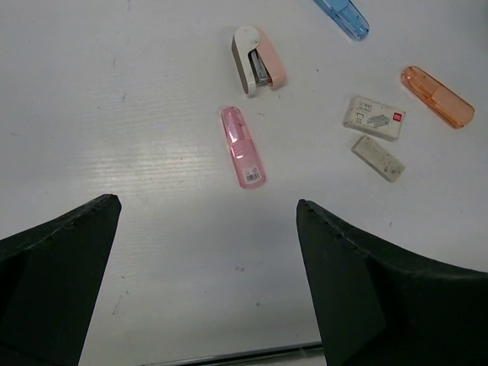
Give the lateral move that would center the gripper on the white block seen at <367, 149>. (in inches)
6.2 in right
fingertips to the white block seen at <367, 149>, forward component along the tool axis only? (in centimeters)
~14.7 cm
